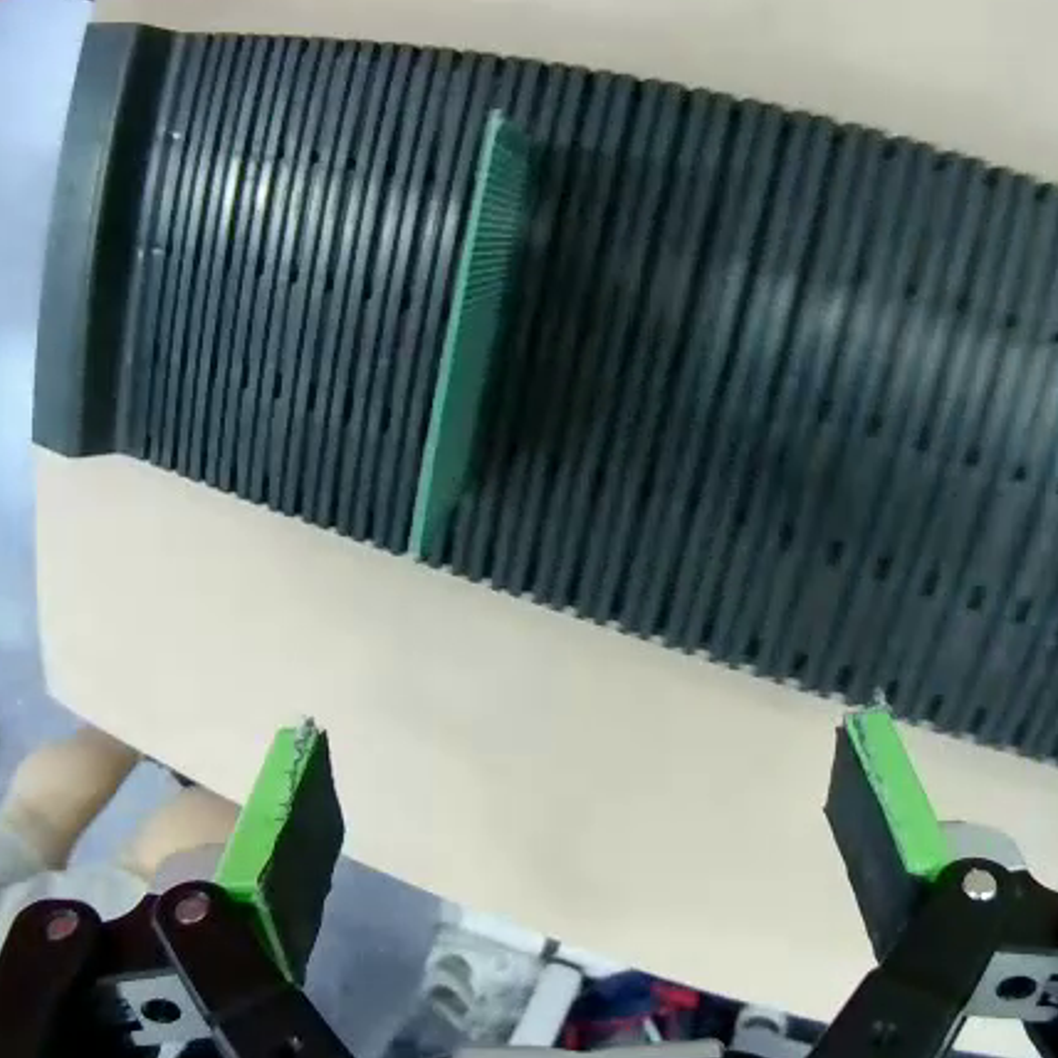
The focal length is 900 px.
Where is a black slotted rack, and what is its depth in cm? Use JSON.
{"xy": [863, 414], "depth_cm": 26.3}
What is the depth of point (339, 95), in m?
0.286
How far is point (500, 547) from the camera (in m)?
0.306
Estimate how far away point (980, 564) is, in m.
0.262
